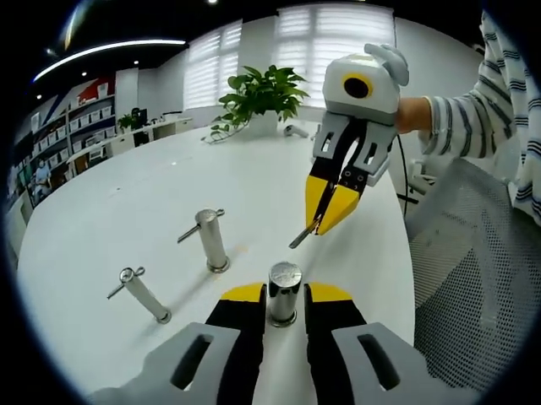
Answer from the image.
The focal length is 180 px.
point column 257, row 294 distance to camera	0.091 meters
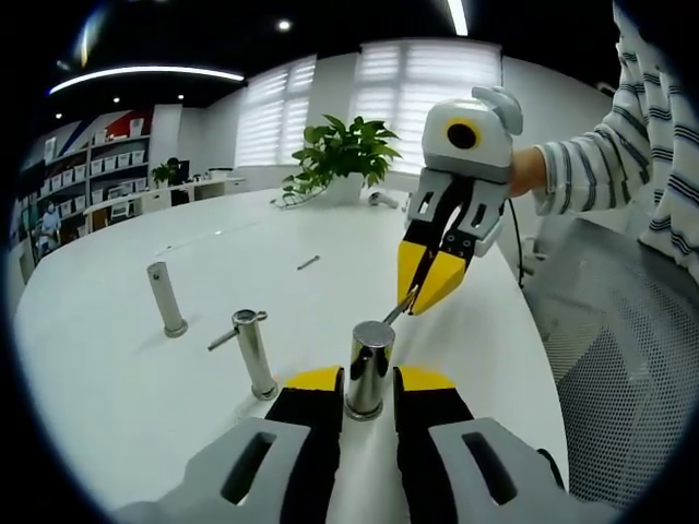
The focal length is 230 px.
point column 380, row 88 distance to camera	2.124 meters
